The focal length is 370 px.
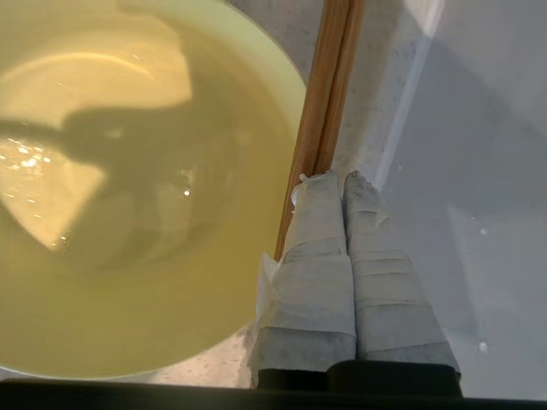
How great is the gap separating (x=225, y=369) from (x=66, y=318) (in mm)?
103

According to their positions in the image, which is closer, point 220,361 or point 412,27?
point 412,27

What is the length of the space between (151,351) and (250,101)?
3.94 inches

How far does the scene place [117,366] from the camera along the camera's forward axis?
12.9 cm

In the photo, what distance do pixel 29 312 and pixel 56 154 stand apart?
54mm

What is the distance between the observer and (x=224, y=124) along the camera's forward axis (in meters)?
0.151

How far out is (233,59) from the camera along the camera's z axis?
0.133 metres

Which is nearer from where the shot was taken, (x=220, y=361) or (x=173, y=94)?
(x=173, y=94)

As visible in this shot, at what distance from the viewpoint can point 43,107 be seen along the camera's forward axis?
129mm

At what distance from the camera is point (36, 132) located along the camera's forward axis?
0.430ft

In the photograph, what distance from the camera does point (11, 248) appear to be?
13.1cm

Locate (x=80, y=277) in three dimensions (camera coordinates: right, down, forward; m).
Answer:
(-0.073, 0.028, 0.145)

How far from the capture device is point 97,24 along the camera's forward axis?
12.3cm

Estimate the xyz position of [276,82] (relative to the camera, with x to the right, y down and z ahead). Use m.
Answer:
(0.001, -0.045, 0.134)

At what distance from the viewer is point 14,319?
0.394ft

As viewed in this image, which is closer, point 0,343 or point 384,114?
point 0,343

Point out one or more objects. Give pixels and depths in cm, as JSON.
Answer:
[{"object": "small round pale-yellow glossy bowl", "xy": [102, 188], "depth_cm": 14.5}]
